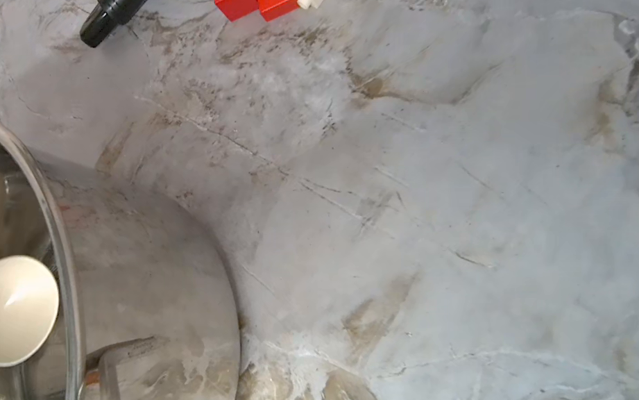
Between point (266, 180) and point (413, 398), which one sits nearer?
point (413, 398)

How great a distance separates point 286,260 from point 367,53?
142mm

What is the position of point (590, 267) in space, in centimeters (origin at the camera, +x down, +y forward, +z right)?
(3.4, 28.0, 13.7)

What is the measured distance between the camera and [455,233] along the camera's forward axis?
301 mm

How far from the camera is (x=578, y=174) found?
28.8cm

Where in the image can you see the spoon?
(6, 315)

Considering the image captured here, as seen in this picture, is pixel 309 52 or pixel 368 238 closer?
pixel 368 238

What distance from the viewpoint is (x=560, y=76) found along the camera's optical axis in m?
0.30

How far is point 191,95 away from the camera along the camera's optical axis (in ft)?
1.23

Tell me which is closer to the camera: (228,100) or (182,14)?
(228,100)

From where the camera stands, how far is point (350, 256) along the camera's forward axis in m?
0.32

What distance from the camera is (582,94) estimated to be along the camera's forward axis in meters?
0.29

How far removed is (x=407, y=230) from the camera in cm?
30.8

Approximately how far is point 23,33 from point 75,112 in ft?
0.42

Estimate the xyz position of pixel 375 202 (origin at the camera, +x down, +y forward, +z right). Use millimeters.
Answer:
(2, 316, 32)

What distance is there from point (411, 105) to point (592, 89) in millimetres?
91

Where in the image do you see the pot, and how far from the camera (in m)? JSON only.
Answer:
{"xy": [159, 273], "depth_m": 0.243}

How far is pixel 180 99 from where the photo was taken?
37.6cm

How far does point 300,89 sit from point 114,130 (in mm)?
176
